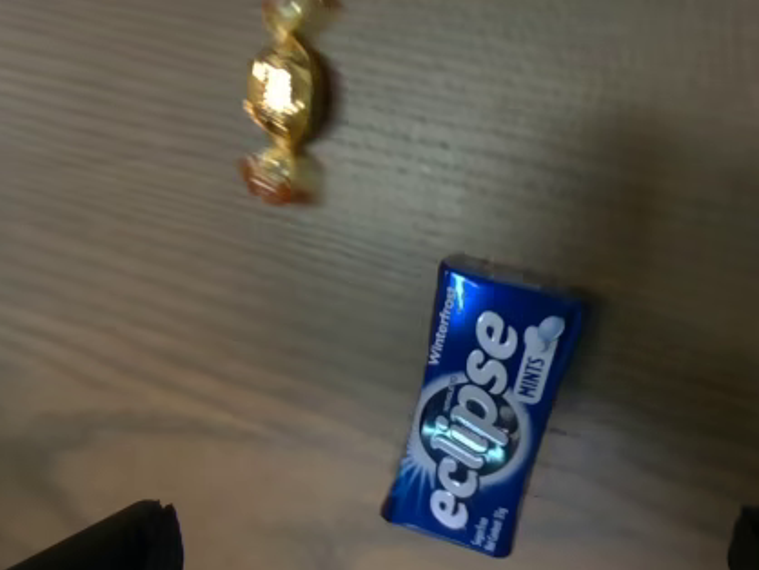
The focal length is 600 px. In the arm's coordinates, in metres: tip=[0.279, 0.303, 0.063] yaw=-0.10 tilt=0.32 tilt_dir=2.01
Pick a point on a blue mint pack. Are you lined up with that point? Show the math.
Blue mint pack: at (483, 434)
Going straight down, the gripper lands at: (500, 403)
Error right in the picture ≈ -0.004 m
Error up in the picture ≈ -0.008 m
Picture right, in the arm's axes = (cos(yaw), sin(yaw)) = (cos(-0.10), sin(-0.10)) = (0.995, -0.100)
Picture up, in the arm's axes = (-sin(yaw), cos(yaw)) = (0.100, 0.995)
Move = error right · picture right + error up · picture up = -0.004 · (0.995, -0.100) + (-0.008) · (0.100, 0.995) = (-0.005, -0.008) m
New position = tip + move = (0.279, 0.303) + (-0.005, -0.008) = (0.274, 0.295) m
Distance to move = √((-0.005)² + (-0.008)²) = 0.009 m
Lined up (within 0.02 m)? 0.009 < 0.02, so yes
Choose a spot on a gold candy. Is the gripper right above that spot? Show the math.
Gold candy: at (282, 98)
Going straight down, the gripper lands at: (500, 403)
Error right in the picture ≈ -0.060 m
Error up in the picture ≈ 0.074 m
Picture right, in the arm's axes = (cos(yaw), sin(yaw)) = (cos(-0.10), sin(-0.10)) = (0.995, -0.100)
Picture up, in the arm's axes = (-sin(yaw), cos(yaw)) = (0.100, 0.995)
Move = error right · picture right + error up · picture up = -0.060 · (0.995, -0.100) + 0.074 · (0.100, 0.995) = (-0.052, 0.080) m
New position = tip + move = (0.279, 0.303) + (-0.052, 0.080) = (0.227, 0.383) m
Distance to move = √((-0.052)² + 0.080²) = 0.095 m
Lined up (within 0.02 m)? 0.095 ≥ 0.02, so no
